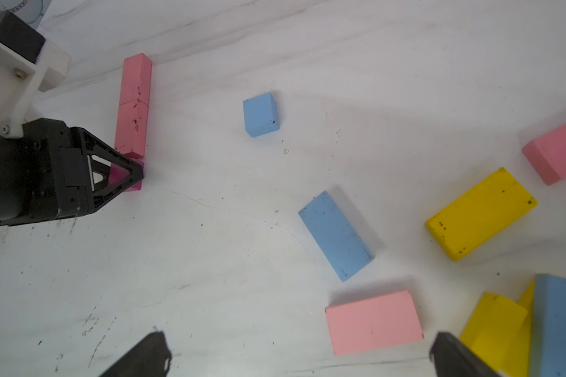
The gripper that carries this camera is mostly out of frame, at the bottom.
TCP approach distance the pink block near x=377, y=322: 6.8 cm
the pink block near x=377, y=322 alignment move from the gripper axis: right: 5.4 cm / down: 6.6 cm
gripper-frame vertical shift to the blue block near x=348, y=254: down: 3.7 cm
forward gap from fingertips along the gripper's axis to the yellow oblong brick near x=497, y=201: 9.8 cm
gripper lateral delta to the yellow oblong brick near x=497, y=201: right: 13.1 cm
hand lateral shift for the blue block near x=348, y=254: right: 3.6 cm
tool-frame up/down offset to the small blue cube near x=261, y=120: up: 3.4 cm
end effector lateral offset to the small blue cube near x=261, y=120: left: 3.4 cm
